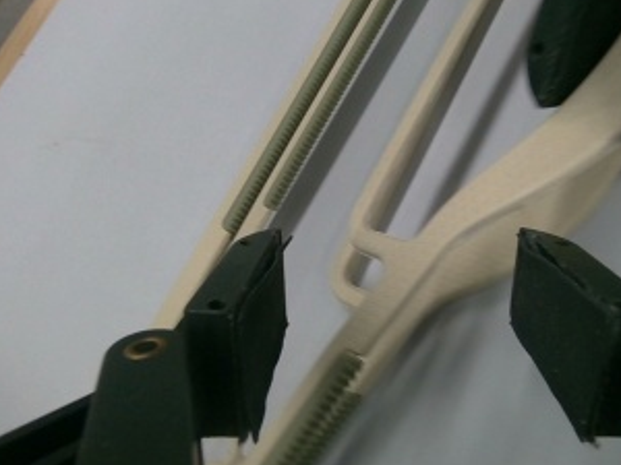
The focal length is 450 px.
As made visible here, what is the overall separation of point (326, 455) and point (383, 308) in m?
0.06

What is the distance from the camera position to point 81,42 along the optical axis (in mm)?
303

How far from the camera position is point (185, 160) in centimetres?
21.9

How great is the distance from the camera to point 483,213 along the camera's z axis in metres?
0.10

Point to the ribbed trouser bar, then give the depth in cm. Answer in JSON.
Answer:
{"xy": [301, 145], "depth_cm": 18.7}

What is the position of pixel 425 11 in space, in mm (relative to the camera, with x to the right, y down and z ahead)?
(49, -94, 186)

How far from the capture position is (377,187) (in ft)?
0.55

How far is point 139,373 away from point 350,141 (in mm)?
133

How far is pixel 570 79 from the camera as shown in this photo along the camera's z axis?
0.309 feet

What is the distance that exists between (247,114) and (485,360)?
14.8cm

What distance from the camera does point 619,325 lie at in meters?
0.06

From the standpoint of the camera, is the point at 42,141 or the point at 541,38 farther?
the point at 42,141

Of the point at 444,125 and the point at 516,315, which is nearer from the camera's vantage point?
the point at 516,315

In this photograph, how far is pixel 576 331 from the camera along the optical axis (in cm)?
7.1

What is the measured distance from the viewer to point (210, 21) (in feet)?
0.82

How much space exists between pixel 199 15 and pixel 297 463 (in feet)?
0.77

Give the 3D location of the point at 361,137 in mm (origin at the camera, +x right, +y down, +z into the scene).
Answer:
(20, -38, 177)

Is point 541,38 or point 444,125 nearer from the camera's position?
point 541,38
